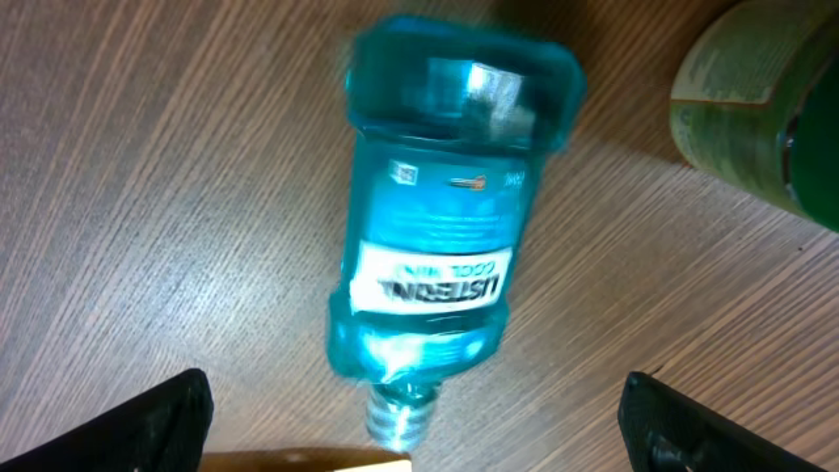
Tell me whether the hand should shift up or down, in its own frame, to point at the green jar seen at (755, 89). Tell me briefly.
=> Shift up.
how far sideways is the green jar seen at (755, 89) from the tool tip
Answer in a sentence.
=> The lateral shift required before the jaws line up with the green jar seen at (755, 89) is 9.5 cm to the right.
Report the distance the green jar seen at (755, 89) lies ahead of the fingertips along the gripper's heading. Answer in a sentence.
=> Along the tool axis, the green jar seen at (755, 89) sits beyond the tool tip by 5.3 cm.
